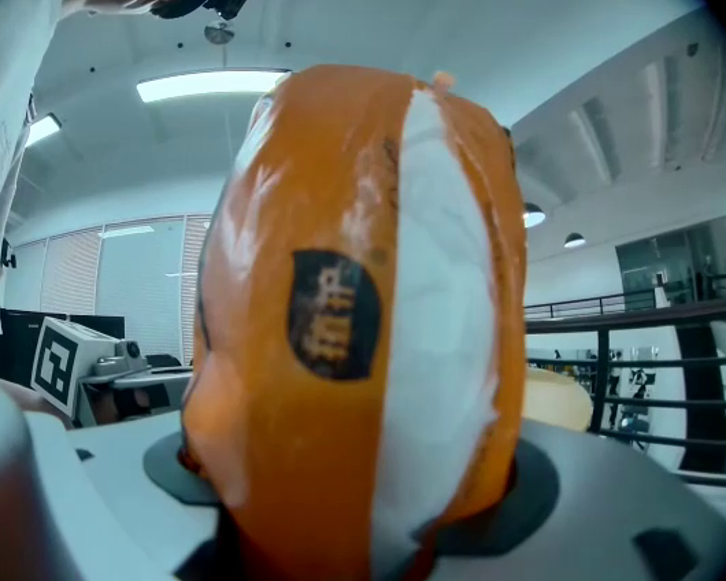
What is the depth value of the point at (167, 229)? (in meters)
1.539 m
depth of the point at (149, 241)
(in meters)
1.469 m
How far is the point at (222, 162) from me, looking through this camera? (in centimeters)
177.8 cm
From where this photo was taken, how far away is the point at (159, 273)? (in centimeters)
147.3 cm
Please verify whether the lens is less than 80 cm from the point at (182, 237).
No
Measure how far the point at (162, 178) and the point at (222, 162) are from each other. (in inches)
31.0 in
